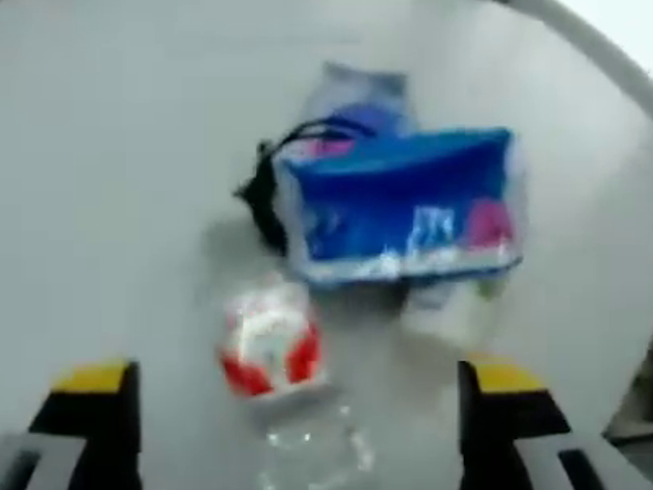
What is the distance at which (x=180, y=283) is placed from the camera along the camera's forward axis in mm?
198

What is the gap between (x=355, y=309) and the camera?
218mm

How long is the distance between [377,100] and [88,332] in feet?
1.077

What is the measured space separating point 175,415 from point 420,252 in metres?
0.157

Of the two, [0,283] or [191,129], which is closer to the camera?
[0,283]

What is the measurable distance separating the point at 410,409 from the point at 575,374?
0.168 m

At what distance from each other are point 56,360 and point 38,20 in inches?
23.81

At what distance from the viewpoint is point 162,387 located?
6.40 inches

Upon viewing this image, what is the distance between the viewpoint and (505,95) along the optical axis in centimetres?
47.9

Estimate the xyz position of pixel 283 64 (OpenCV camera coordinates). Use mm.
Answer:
(-47, -207, 360)

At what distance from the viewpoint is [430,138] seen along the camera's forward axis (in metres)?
0.172

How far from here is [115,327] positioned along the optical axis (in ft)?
0.562

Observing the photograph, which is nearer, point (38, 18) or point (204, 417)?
point (204, 417)

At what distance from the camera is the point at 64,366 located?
149mm

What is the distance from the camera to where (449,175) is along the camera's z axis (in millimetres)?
177

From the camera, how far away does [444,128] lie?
1.189ft

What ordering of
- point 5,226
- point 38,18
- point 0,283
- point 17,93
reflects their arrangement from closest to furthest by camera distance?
point 0,283
point 5,226
point 17,93
point 38,18

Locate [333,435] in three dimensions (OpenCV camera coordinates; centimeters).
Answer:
(0.6, 10.5, 17.2)

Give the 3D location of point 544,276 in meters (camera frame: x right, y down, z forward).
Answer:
(0.202, 0.032, 0.276)

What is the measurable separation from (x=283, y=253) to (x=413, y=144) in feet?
0.331

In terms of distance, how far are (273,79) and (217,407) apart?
12.40 inches

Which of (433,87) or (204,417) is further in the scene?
(433,87)

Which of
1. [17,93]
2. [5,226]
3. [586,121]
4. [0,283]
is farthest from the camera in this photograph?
[586,121]
